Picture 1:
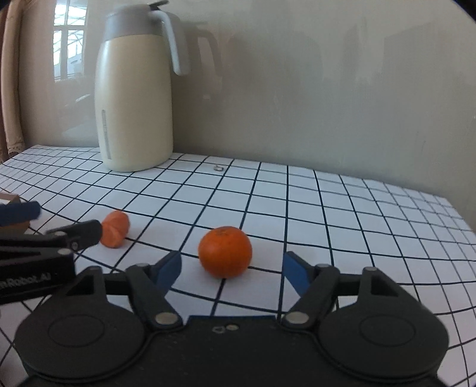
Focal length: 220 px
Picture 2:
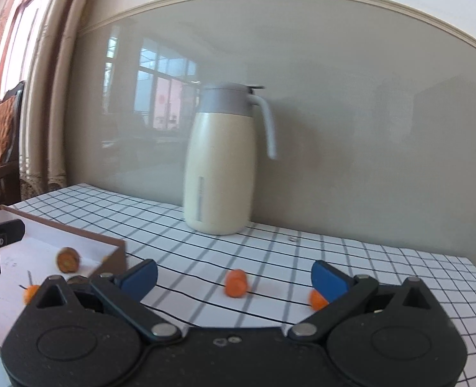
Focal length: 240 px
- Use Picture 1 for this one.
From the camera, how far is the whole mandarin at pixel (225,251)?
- About 6.1 inches
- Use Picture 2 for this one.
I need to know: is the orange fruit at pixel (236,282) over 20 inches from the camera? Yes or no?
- No
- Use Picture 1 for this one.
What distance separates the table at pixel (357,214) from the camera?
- About 10.3 inches
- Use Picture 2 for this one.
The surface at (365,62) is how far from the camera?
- About 15.8 inches
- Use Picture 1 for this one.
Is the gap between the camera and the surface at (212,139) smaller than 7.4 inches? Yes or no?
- No
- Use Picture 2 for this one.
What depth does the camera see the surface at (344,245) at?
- About 17.4 inches
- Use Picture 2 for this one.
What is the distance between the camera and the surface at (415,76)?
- About 14.5 inches
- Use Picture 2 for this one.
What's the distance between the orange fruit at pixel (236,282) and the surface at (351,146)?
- About 14.2 inches
